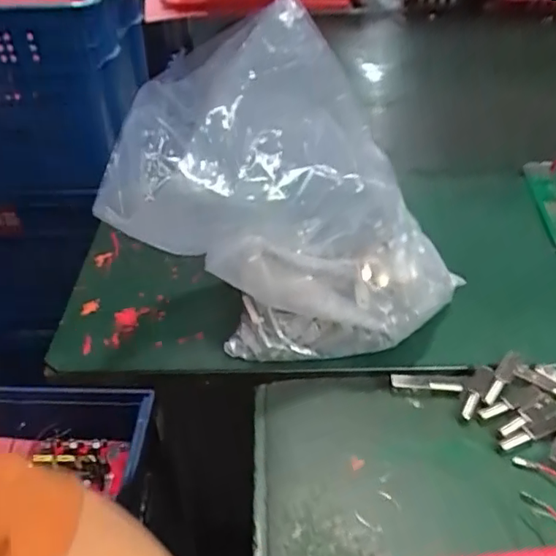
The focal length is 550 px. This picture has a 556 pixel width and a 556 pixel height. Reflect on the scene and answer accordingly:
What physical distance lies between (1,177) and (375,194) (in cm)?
83.2

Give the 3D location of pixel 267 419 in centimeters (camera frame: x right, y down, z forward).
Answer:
(-0.8, 10.3, 39.8)

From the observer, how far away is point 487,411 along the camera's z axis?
1.307 ft

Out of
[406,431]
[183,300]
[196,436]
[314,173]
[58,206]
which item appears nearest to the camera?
[314,173]

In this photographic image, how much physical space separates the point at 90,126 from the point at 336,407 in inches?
26.96

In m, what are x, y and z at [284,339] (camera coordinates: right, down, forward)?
(0.005, 0.048, 0.428)

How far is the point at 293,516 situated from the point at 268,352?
128 mm

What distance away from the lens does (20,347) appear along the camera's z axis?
1243 millimetres

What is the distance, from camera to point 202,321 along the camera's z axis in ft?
1.502

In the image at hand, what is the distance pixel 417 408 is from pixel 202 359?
16.9 centimetres

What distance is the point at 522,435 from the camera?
0.383m

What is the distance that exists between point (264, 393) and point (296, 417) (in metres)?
0.034

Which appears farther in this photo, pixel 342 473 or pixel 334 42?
pixel 334 42

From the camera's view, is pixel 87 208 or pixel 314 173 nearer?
pixel 314 173

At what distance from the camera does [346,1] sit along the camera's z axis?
4.036 feet

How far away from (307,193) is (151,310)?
201 millimetres

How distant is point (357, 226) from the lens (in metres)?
0.394

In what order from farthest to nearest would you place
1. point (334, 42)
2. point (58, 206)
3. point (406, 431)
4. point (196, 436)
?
point (334, 42)
point (196, 436)
point (58, 206)
point (406, 431)

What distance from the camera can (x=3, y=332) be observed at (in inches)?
48.40

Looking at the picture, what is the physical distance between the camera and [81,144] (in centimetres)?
91.9

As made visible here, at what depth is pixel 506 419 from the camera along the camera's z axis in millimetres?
394

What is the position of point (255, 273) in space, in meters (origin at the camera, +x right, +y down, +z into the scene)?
(-0.018, -0.003, 0.445)

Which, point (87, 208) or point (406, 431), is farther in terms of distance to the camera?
point (87, 208)
